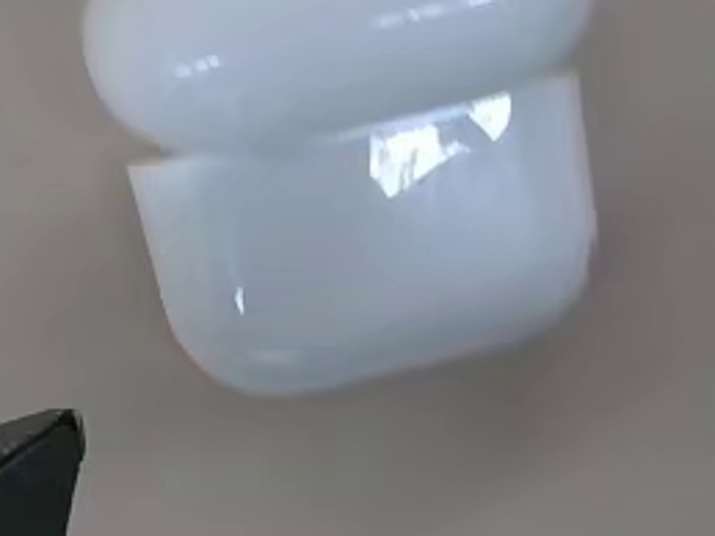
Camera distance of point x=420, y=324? 117 millimetres
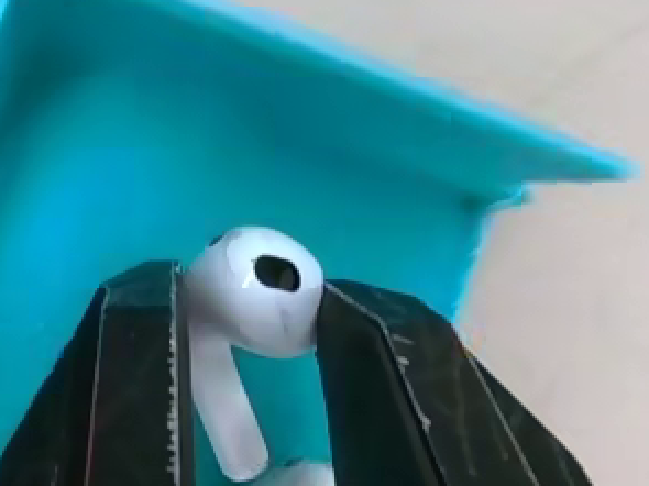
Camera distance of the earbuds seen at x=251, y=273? 98 millimetres
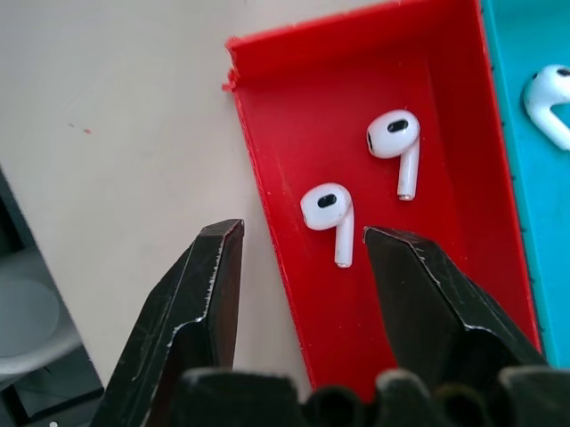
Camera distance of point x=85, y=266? 132 millimetres
